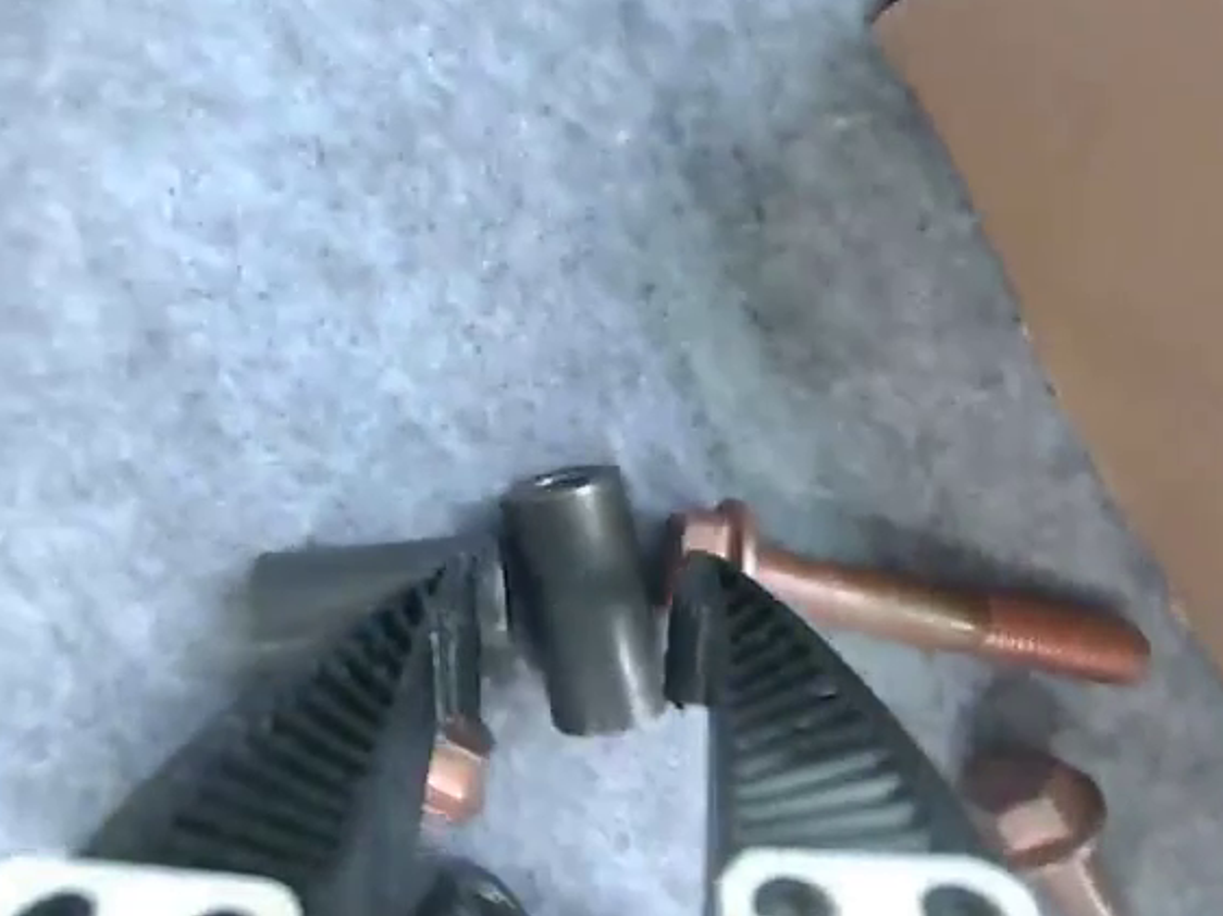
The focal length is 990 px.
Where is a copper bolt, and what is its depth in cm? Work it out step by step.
Pixel: (1060, 636)
Edge pixels: (678, 531), (1142, 673)
Size in the image = √((1142 − 678)² + (673 − 531)²) = 485 px
Real size ≈ 7.3 cm
Depth = focal length × real size / size in the image = 990 × 7.3 / 485 = 14.9 cm
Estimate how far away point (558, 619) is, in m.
0.135
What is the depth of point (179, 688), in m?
0.142
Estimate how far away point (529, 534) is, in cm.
13.5
